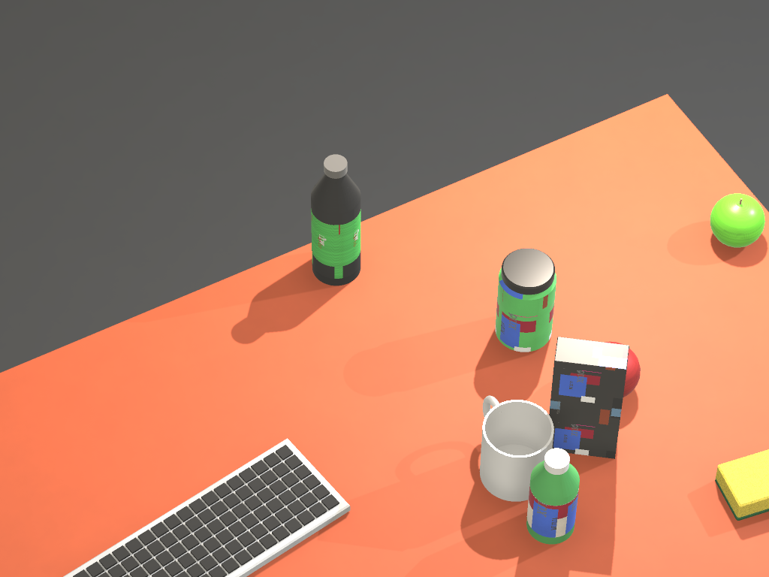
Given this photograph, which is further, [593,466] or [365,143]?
[365,143]

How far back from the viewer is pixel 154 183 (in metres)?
4.460

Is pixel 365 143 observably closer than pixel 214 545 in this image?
No

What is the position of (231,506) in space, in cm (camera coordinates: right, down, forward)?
(-18.8, 26.8, 320.4)

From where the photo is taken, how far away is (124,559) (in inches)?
124.30

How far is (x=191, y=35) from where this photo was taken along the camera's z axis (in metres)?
4.686

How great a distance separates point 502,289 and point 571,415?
7.77 inches

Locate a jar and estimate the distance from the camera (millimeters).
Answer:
(526, 300), 3291 millimeters

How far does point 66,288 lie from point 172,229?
0.697 ft

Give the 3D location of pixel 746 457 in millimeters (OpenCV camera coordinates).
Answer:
(450, 210, 3237)

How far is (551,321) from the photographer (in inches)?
132.31

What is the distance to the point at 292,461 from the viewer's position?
324.7cm

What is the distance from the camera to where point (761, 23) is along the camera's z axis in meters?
4.717

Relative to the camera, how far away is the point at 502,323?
3.353 meters

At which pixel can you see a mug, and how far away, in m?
(513, 445), 3.281 m

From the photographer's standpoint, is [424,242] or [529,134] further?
[529,134]

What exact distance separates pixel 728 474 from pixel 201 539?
2.151 feet

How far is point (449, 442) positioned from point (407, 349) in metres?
0.158

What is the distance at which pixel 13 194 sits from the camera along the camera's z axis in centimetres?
444.3
